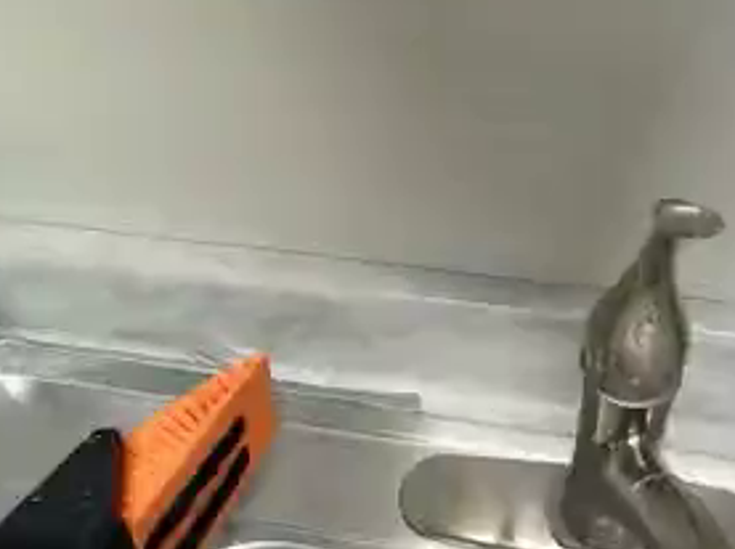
Input: Need to know the nearer one: point (624, 308) or point (725, 505). Reply in plain English.
Output: Point (624, 308) is closest.
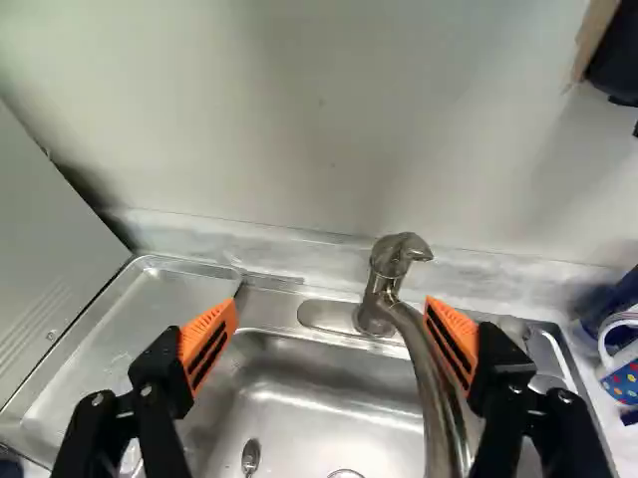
Input: Need to know the nearer one: the metal tray at (121, 334) or the faucet at (394, 289). Reply in plain English.
Output: The faucet is closest.
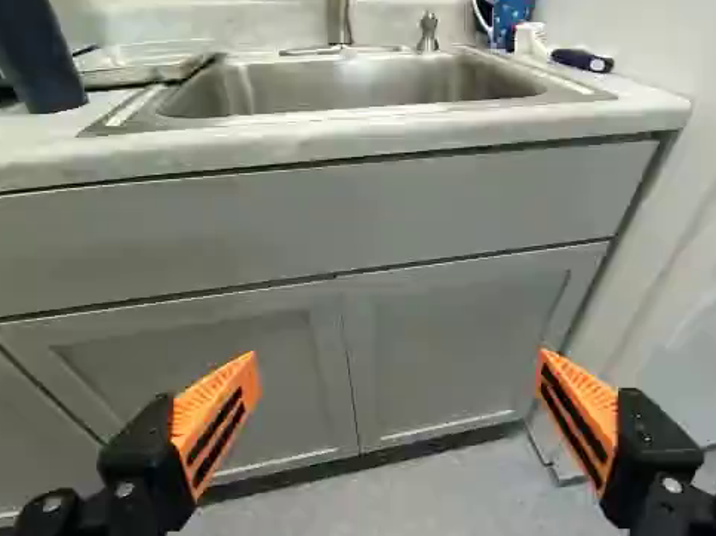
Input: Need to know the nearer one: the blue patterned mug at (516, 6) or point (86, 114). Reply in plain English.
Output: Point (86, 114) is closest.
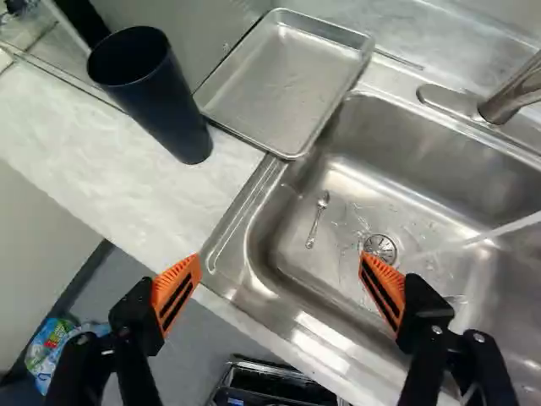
Input: Need to know the nearer one: the empty metal tray at (275, 85) or the sink at (406, 168). Reply in plain English.
Output: The empty metal tray is closest.
